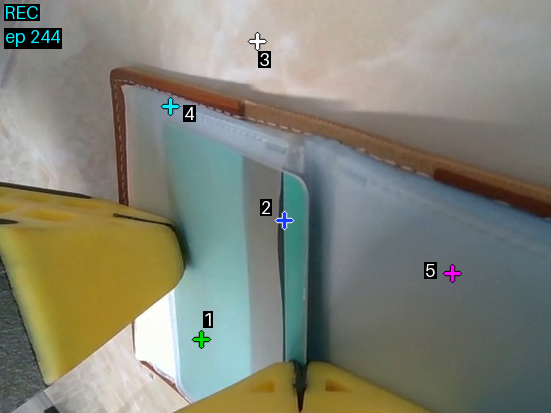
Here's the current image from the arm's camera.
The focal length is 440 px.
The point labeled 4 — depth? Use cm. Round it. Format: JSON {"estimate_cm": 11}
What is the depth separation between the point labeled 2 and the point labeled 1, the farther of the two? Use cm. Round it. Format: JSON {"estimate_cm": 5}
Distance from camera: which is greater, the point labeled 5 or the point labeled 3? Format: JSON {"estimate": "point labeled 3"}
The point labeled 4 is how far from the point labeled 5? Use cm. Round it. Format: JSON {"estimate_cm": 8}
